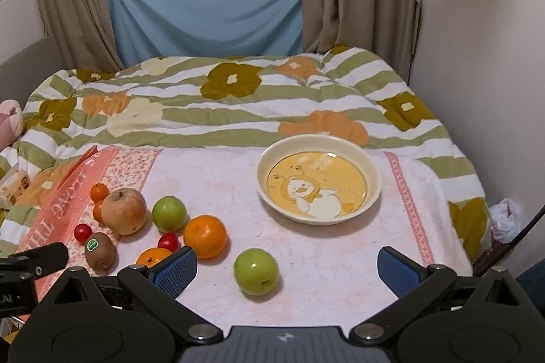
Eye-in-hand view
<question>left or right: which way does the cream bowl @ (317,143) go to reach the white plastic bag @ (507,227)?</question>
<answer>Right.</answer>
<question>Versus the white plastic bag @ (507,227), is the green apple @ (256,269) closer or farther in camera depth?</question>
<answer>Closer.</answer>
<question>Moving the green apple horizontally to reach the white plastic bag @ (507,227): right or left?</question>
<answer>Right.</answer>
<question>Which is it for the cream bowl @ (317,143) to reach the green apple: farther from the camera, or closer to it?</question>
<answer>Closer.</answer>
